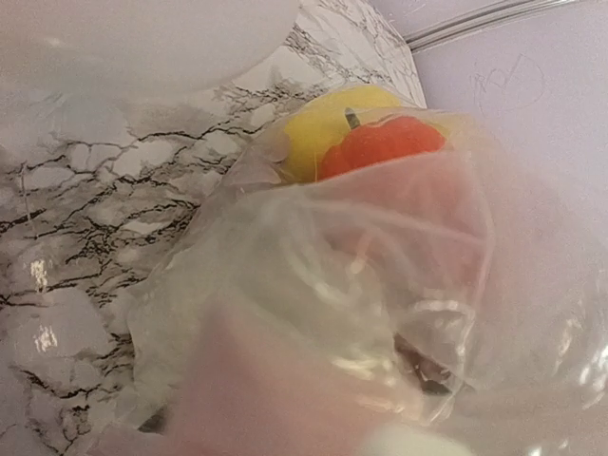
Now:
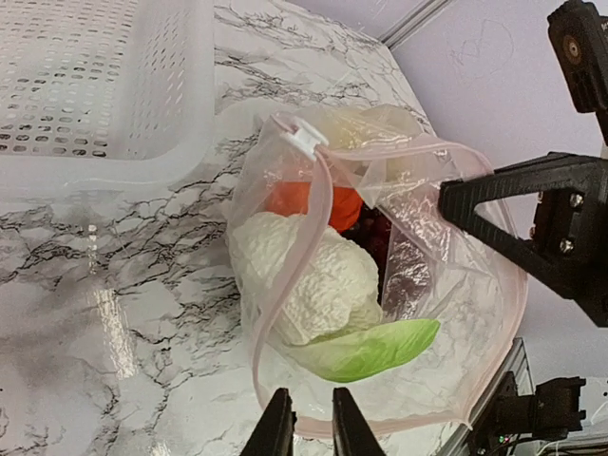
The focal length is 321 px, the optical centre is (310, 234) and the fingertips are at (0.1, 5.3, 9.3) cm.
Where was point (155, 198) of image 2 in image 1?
[103, 140]
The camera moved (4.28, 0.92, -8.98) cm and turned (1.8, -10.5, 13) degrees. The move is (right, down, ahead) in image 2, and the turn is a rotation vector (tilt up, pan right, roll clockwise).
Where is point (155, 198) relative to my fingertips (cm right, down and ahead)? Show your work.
In image 1: (103, 140)
Lens distortion: too large to triangulate
Depth by eye ≈ 22.0 cm
Right of the camera ≈ -11.6 cm
Down from the camera ≈ -2.7 cm
Offset = (right, down, depth) - fingertips = (-11.6, -2.7, 22.0) - (0.1, 5.3, 9.3) = (-11.7, -8.0, 12.7) cm
Between the fingers? no
